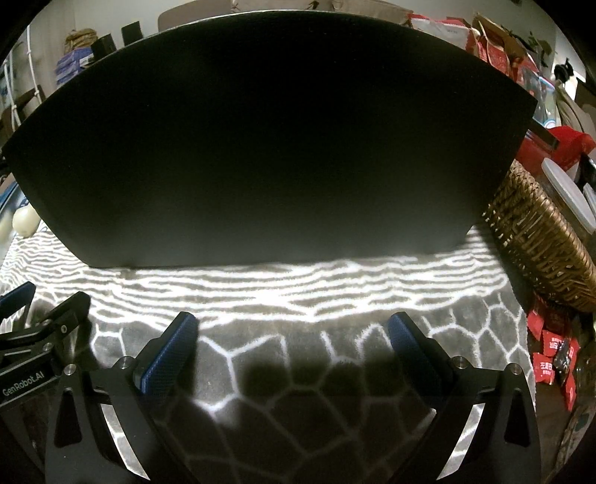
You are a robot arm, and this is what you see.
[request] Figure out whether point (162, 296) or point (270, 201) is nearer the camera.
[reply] point (270, 201)
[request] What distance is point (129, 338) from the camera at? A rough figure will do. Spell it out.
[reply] eleven centimetres
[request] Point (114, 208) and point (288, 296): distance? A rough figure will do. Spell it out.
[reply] eleven centimetres
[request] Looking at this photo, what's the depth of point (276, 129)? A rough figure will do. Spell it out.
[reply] seven centimetres
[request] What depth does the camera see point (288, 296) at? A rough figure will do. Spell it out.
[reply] thirteen centimetres
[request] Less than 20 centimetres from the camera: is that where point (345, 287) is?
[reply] yes
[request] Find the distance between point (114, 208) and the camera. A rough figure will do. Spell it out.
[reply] nine centimetres
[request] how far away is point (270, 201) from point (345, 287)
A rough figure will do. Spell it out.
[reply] seven centimetres
